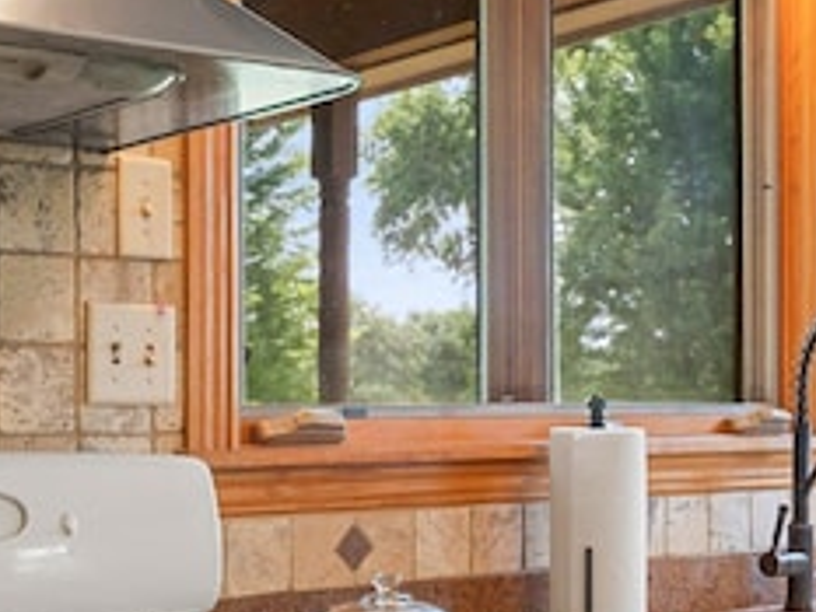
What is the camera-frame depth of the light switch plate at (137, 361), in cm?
186.1
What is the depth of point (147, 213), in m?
1.882
